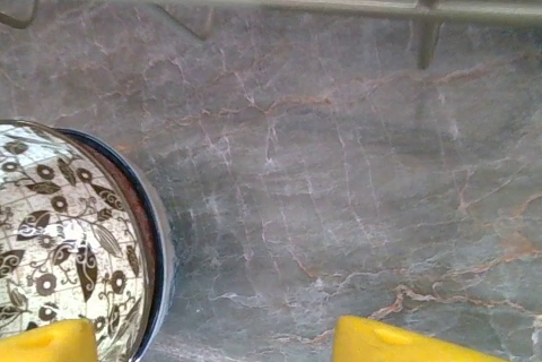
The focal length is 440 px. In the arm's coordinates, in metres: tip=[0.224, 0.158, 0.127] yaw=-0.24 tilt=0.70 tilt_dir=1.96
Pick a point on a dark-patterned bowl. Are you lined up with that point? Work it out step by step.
Dark-patterned bowl: pixel (31, 234)
Spot straight below the gripper: (327, 273)
Error right in the image ~ -0.136 m
Error up in the image ~ 0.016 m
Image right, in the arm's axes = (cos(yaw), sin(yaw)) = (cos(-0.24), sin(-0.24)) = (0.971, -0.238)
Image up, in the arm's axes = (-sin(yaw), cos(yaw)) = (0.238, 0.971)
Move = error right * image right + error up * image up = -0.136 * (0.971, -0.238) + 0.016 * (0.238, 0.971) = (-0.128, 0.048) m
Goal = tip + move = (0.224, 0.158) + (-0.128, 0.048) = (0.096, 0.206) m
Distance to move = sqrt((-0.128)**2 + 0.048**2) = 0.137 m
Lined up (within 0.02 m)? 0.137 >= 0.02, so no
